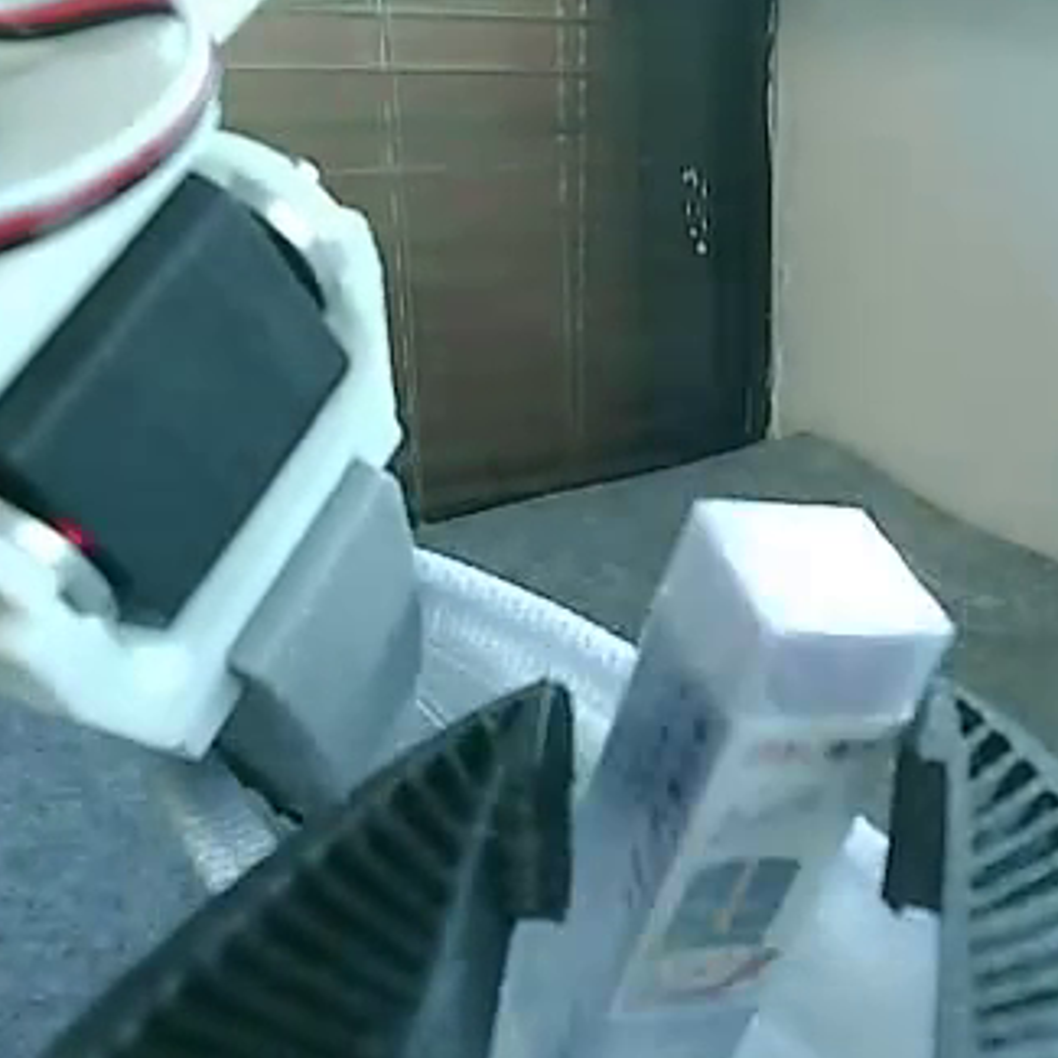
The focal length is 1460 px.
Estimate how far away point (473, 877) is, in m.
0.105
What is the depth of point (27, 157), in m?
0.110
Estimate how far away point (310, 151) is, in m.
0.649
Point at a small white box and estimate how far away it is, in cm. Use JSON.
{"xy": [795, 642], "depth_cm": 11.4}
